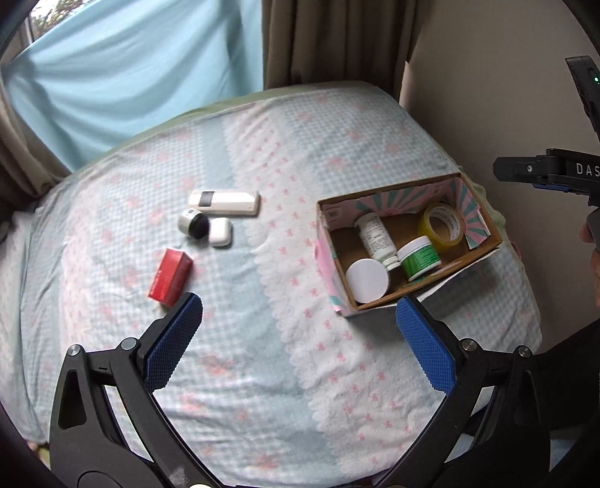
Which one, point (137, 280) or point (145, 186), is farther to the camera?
point (145, 186)

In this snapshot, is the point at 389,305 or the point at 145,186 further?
the point at 145,186

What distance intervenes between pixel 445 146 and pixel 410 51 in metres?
0.404

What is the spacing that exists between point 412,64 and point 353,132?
1.692 feet

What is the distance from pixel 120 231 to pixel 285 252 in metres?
0.412

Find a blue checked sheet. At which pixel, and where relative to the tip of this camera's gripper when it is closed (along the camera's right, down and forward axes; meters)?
[285,375], offset (-0.022, 0.195, 0.181)

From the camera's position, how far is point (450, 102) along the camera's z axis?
1.962 feet

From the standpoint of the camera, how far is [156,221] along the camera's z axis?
452 mm

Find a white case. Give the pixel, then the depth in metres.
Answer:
(219, 237), 0.420 metres

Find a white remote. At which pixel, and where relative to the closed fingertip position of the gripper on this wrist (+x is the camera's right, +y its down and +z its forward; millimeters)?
(225,202), offset (-152, -90, 324)

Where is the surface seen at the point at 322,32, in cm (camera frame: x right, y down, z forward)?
(8.1, -69.3, 59.0)

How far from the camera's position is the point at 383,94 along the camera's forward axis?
679 mm

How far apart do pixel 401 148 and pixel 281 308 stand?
489 mm

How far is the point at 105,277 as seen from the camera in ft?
1.254

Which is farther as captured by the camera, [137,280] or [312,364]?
[137,280]

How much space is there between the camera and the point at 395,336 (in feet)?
1.090

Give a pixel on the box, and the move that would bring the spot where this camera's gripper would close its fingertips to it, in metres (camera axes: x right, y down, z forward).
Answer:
(398,197), offset (0.178, -0.093, 0.259)

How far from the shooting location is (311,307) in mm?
371

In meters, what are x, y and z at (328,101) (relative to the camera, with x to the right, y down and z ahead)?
(0.090, -0.405, 0.646)

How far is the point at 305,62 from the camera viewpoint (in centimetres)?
67.5

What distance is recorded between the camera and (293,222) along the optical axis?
44.7 cm

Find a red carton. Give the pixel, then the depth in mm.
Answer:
(170, 275), 356 mm
